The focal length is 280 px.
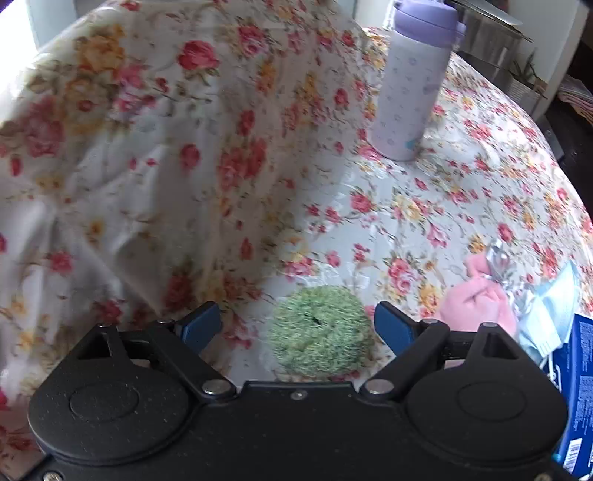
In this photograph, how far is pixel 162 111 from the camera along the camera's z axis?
114 mm

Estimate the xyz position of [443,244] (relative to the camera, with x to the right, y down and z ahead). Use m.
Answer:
(0.141, 0.003, 0.243)

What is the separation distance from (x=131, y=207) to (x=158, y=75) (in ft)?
0.226

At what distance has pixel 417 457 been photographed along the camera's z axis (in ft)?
0.124

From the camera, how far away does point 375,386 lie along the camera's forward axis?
0.060 meters

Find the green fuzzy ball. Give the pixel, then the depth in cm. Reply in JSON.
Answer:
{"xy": [320, 330], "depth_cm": 14.6}

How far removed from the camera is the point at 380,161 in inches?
11.96

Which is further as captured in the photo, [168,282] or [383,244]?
[383,244]

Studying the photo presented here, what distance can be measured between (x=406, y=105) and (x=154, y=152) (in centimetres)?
24.1

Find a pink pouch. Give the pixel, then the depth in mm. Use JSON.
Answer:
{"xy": [478, 305], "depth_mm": 162}

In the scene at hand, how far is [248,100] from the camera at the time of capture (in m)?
0.161

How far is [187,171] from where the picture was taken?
0.432 ft

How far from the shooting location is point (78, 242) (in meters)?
0.087

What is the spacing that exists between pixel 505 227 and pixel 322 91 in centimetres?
25.9

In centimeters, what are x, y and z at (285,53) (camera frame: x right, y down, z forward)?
(-1.0, -15.5, 19.1)

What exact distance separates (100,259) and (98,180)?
0.034 meters

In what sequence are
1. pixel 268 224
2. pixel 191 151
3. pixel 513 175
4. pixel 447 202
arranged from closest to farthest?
pixel 191 151 < pixel 268 224 < pixel 447 202 < pixel 513 175

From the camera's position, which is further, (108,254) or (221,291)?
(221,291)

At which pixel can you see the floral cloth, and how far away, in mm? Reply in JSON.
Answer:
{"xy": [185, 167], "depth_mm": 130}

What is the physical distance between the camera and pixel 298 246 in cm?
23.6
